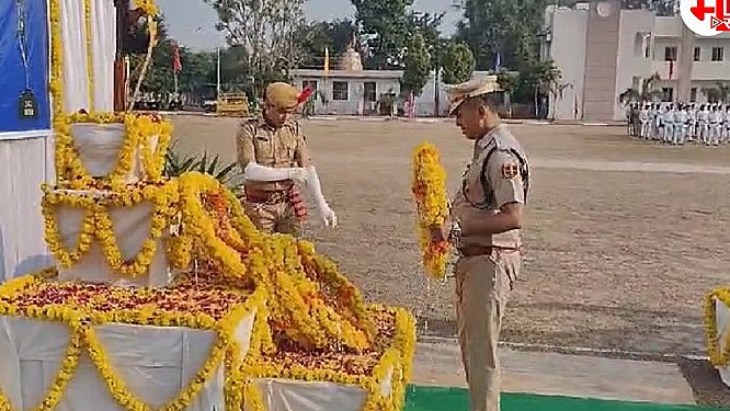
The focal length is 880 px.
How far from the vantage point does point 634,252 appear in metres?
7.88

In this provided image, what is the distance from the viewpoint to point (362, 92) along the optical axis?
45.6ft

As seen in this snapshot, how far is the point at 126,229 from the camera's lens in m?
2.82

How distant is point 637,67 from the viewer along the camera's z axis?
14.8 metres

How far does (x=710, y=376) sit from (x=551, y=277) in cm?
259

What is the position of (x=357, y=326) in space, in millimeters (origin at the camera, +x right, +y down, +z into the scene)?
(-25, 414, 3031)

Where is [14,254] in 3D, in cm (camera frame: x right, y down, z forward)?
(-170, 24, 425)

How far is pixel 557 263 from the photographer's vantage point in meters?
7.32

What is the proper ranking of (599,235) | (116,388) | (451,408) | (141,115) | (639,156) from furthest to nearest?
(639,156)
(599,235)
(451,408)
(141,115)
(116,388)

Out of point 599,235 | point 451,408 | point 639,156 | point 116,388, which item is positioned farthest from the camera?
point 639,156

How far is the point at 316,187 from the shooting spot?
3.65m

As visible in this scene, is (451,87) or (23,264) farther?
(23,264)

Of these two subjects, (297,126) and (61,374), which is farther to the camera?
(297,126)

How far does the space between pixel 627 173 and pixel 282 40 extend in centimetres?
676

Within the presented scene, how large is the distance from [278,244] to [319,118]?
1304cm

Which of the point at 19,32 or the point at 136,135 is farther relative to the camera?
the point at 19,32

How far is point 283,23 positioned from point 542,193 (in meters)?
4.46

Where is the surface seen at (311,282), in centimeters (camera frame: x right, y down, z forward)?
(-18, 26, 300)

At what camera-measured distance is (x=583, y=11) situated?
1264 cm

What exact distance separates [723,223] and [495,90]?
7364 millimetres

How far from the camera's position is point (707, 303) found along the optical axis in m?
4.19

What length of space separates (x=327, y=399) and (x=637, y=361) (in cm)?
231

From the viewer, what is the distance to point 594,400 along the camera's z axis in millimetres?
3770
